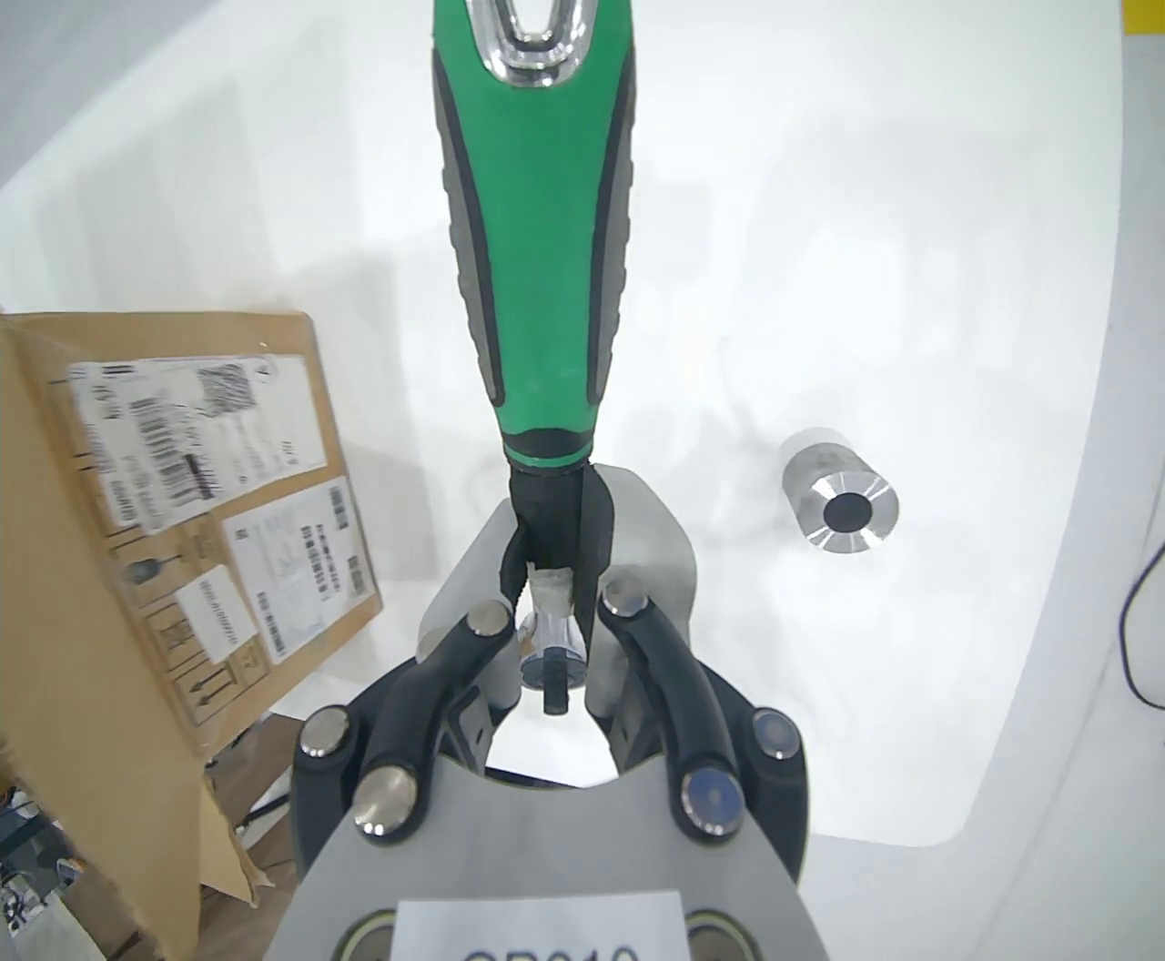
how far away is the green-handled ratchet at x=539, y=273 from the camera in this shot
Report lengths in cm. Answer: 6.9 centimeters
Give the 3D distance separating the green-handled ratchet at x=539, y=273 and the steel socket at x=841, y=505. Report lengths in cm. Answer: 17.4 centimeters
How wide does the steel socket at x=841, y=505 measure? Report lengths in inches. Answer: 1.5 inches
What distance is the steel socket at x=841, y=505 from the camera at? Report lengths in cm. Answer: 18.4 centimeters
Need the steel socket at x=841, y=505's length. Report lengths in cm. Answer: 5.6 centimeters
